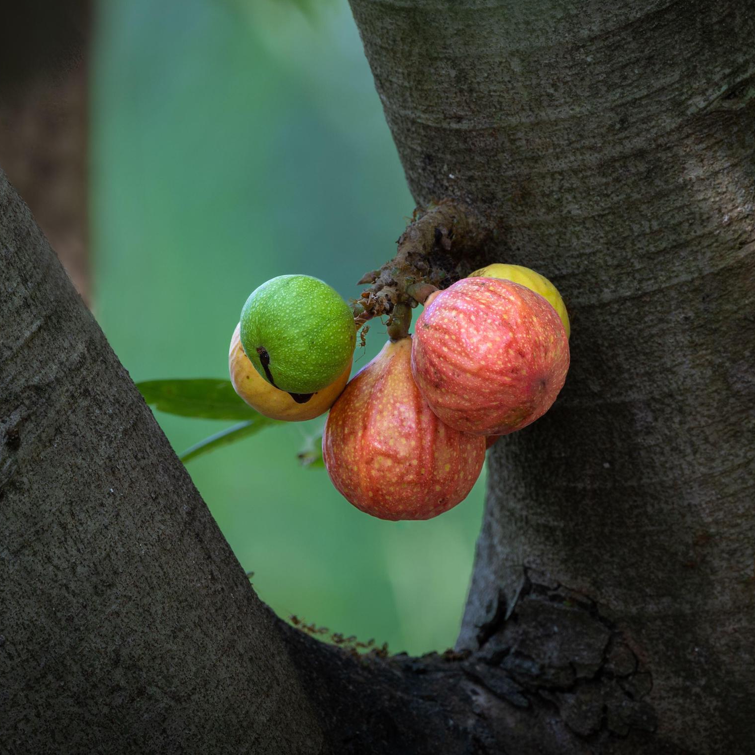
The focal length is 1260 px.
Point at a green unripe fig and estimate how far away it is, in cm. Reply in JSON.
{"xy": [297, 333], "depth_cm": 24.8}
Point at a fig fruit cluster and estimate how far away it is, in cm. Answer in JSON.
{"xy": [406, 384], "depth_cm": 26.5}
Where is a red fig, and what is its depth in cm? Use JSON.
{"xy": [397, 445], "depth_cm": 26.0}
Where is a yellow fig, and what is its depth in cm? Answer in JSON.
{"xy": [275, 395], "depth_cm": 27.2}
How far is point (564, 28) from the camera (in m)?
0.26
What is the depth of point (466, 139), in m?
0.28
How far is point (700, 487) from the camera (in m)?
0.29
